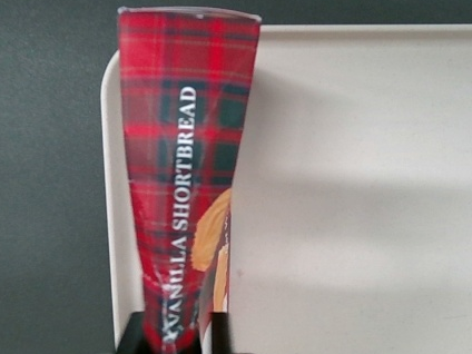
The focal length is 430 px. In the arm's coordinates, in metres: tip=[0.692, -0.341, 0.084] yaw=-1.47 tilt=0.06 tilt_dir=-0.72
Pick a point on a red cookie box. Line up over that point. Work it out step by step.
Red cookie box: at (183, 210)
Going straight down, the gripper lands at: (176, 332)
Offset right in the image ≈ 0.004 m
Offset up in the image ≈ 0.053 m
Image right, in the arm's axes = (cos(yaw), sin(yaw)) = (cos(-1.47), sin(-1.47)) = (0.101, -0.995)
Image up, in the arm's axes = (-sin(yaw), cos(yaw)) = (0.995, 0.101)
Move = offset right × image right + offset up × image up = 0.004 × (0.101, -0.995) + 0.053 × (0.995, 0.101) = (0.053, 0.001) m
Goal = tip + move = (0.692, -0.341) + (0.053, 0.001) = (0.745, -0.340) m
Length of the move = √(0.053² + 0.001²) = 0.053 m
Lined up to begin with (within 0.02 m)? 0.053 ≥ 0.02, so no
